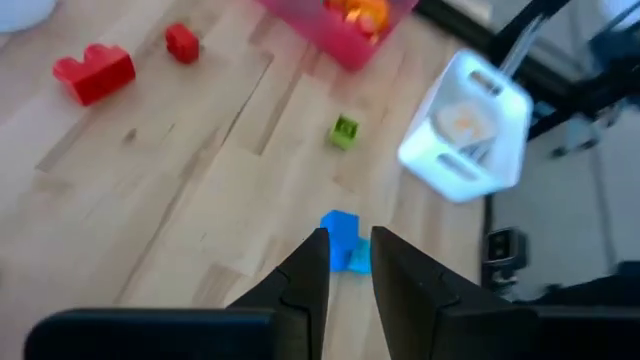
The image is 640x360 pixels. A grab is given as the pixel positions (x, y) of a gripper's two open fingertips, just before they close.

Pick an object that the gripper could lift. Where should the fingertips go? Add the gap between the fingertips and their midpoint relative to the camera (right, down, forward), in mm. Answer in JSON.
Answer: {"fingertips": [[55, 100], [133, 58]], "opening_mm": 89, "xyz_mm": [-234, -109, 332]}

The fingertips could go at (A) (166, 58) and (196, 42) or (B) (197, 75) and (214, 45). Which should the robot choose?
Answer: A

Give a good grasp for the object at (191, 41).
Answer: [[161, 30], [204, 69]]

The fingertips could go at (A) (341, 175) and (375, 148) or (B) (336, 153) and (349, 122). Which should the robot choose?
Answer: B

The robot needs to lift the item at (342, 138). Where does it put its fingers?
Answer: [[321, 127], [357, 144]]

